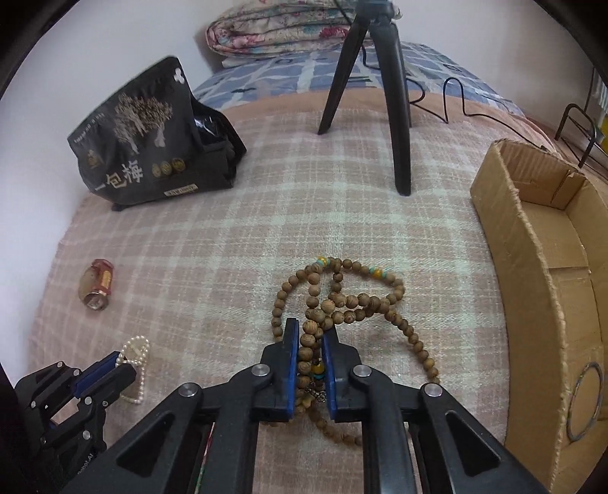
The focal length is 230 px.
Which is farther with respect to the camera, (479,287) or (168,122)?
(168,122)

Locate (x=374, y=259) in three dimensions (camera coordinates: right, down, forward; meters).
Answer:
(0.048, -0.003, 0.158)

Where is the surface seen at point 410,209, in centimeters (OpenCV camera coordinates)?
(8.6, -4.4, 17.4)

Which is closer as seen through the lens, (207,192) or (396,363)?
(396,363)

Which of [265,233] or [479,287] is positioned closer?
[479,287]

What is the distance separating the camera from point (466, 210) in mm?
165

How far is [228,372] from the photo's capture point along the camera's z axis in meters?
0.136

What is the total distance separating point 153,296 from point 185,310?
44 mm

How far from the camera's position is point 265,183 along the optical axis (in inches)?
8.50

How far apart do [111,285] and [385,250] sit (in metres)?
0.276

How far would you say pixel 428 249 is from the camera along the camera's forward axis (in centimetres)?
15.4

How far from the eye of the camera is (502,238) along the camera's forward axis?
0.378 feet

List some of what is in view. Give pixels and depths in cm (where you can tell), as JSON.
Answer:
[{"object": "cardboard box", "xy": [532, 274]}, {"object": "wooden bead string", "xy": [342, 300]}, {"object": "black snack bag", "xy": [148, 152], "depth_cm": 18.4}]

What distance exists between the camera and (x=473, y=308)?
0.127 metres

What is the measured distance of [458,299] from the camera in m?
0.132

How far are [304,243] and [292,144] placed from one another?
14.0 centimetres

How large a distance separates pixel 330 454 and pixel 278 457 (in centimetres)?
3.2

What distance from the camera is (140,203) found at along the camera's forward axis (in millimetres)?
244
